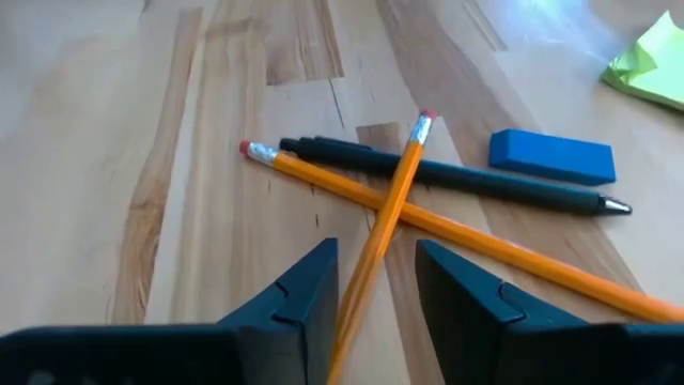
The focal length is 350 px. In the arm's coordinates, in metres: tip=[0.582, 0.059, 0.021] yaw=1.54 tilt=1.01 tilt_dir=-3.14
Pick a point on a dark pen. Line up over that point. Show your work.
Dark pen: pixel (449, 176)
Where the gripper would land: (380, 280)
Error right in the image ≈ 0.031 m
Error up in the image ≈ 0.042 m
Image right, in the arm's axes = (cos(yaw), sin(yaw)) = (cos(1.54), sin(1.54)) = (0.031, 1.000)
Image up, in the arm's axes = (-sin(yaw), cos(yaw)) = (-1.000, 0.031)
Move = error right × image right + error up × image up = 0.031 × (0.031, 1.000) + 0.042 × (-1.000, 0.031) = (-0.041, 0.032) m
New position = tip + move = (0.582, 0.059) + (-0.041, 0.032) = (0.541, 0.091) m
Distance to move = √((-0.041)² + 0.032²) = 0.052 m
Lined up already (within 0.02 m)? 0.052 ≥ 0.02, so no
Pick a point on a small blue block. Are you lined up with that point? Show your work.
Small blue block: pixel (553, 156)
Where the gripper would land: (380, 280)
Error right in the image ≈ 0.076 m
Error up in the image ≈ 0.051 m
Image right, in the arm's axes = (cos(yaw), sin(yaw)) = (cos(1.54), sin(1.54)) = (0.031, 1.000)
Image up, in the arm's axes = (-sin(yaw), cos(yaw)) = (-1.000, 0.031)
Move = error right × image right + error up × image up = 0.076 × (0.031, 1.000) + 0.051 × (-1.000, 0.031) = (-0.049, 0.078) m
New position = tip + move = (0.582, 0.059) + (-0.049, 0.078) = (0.533, 0.137) m
Distance to move = √((-0.049)² + 0.078²) = 0.092 m
Lined up (within 0.02 m)? 0.092 ≥ 0.02, so no
